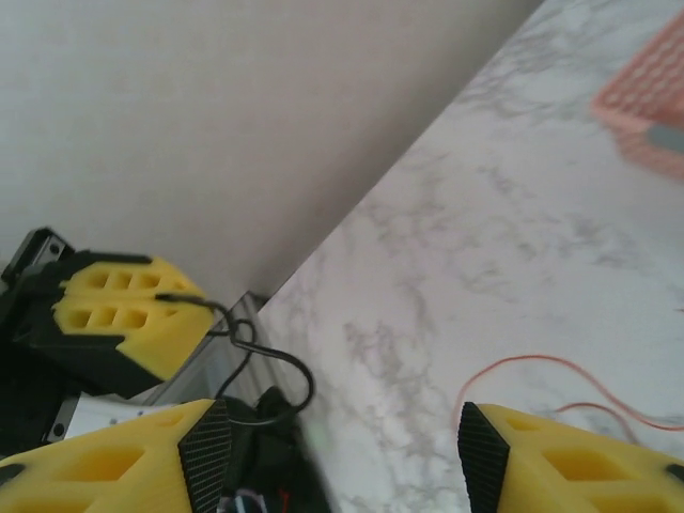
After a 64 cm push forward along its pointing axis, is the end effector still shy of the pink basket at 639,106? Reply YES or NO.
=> NO
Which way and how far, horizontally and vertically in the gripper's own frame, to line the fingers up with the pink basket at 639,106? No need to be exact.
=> right: 0.27 m, then up: 0.03 m
